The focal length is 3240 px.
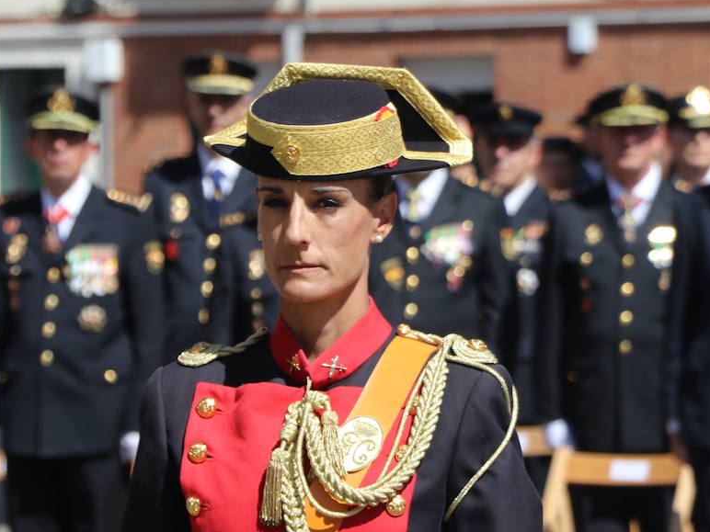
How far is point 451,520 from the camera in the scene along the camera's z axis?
541 centimetres

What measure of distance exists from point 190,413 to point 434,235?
831 centimetres

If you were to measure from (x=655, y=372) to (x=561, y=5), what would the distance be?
1707 centimetres

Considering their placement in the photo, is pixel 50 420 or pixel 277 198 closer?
pixel 277 198

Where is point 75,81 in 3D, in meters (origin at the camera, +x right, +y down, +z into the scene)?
(-2.80, -1.86, 32.53)

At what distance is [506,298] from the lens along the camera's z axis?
14.2 m

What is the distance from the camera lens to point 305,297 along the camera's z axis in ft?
18.1

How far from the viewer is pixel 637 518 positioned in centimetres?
1310

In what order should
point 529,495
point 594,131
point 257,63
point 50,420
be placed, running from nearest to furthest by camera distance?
point 529,495, point 50,420, point 594,131, point 257,63

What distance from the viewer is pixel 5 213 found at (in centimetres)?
1296

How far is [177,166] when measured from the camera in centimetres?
1425

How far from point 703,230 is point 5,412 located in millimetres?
3046

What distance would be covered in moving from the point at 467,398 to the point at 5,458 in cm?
739

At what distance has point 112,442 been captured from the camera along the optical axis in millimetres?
12476

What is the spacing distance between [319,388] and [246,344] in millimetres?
291

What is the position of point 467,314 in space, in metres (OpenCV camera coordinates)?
(0.48, 0.21, 13.82)

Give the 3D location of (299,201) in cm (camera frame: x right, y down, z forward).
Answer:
(-9, -11, 552)

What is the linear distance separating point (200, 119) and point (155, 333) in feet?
6.35

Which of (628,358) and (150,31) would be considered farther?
(150,31)

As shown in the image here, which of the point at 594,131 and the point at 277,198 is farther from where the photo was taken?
the point at 594,131

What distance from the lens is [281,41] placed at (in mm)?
31645

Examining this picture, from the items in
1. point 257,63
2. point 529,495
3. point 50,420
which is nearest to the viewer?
point 529,495

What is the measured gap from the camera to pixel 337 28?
31374 millimetres
